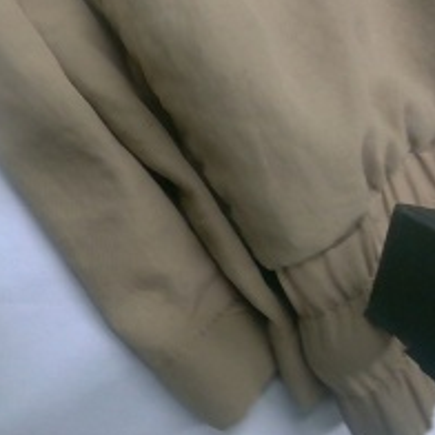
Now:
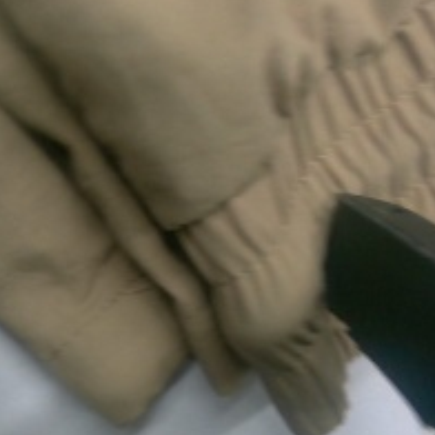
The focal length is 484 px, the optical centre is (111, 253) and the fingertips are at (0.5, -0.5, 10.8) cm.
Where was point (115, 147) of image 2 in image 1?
[233, 199]
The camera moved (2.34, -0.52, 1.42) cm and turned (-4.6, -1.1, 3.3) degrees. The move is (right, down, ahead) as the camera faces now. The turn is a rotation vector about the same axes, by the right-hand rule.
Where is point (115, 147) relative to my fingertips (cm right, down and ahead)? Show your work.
Same point in image 1: (233, 199)
Lens distortion: small
Corrected for the turn = (233, 199) rotated by (4.6, 1.1, -3.3) degrees = (240, 151)
Disparity in x = 240 - 115 = 125 px
Pixels from centre = 240 - 111 = 129 px
Depth = (focal length × move right - pixels from centre × move ahead) / disparity = (484 × 2.34 - 129 × 1.42) / 125 = (1132.56 - 183.18) / 125 = 949.38 / 125 = 7.6 cm
Right of the camera = (x - centre x) × depth / focal length = (115 - 111) × 7.6 / 484 = 0.1 cm
Down from the camera = (y - centre y) × depth / focal length = (147 - 253) × 7.6 / 484 = -1.7 cm
From the fingertips = (right, down, depth) - fingertips = (0.1, -1.7, 7.6) - (0.5, -0.5, 10.8) = (-0.4, -1.2, -3.2) cm
Between the fingers? no
